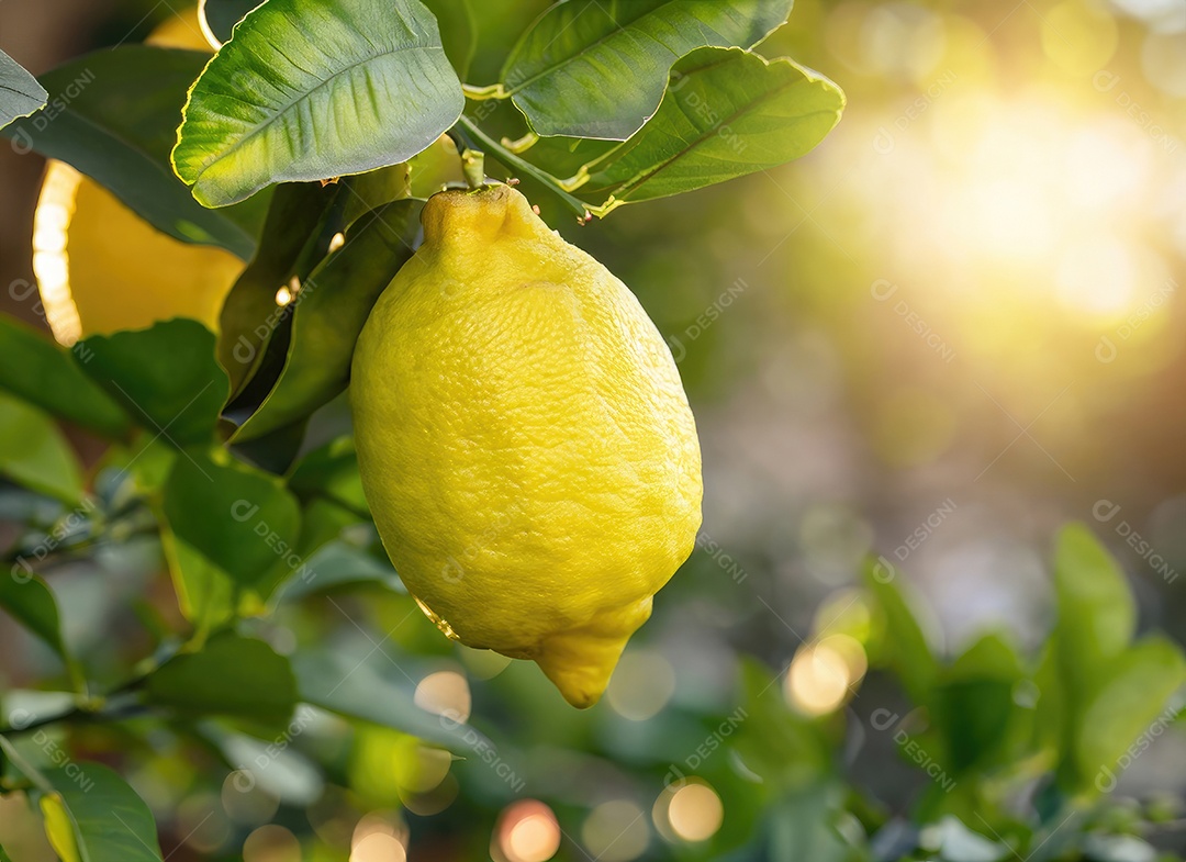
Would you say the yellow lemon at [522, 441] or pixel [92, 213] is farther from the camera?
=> pixel [92, 213]
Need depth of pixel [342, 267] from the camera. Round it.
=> 0.29 metres
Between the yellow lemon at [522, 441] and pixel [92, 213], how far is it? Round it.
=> 0.16 metres
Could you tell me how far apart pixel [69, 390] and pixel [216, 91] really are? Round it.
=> 0.17 metres
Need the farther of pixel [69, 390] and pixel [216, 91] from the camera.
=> pixel [69, 390]
